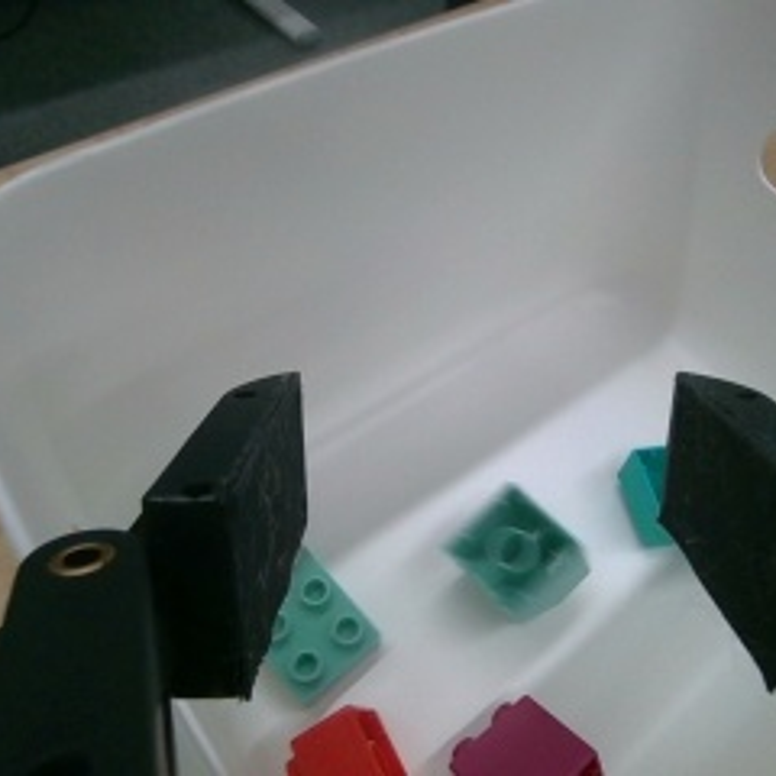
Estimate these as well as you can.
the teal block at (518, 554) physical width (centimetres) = 3.8
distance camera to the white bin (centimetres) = 24.3
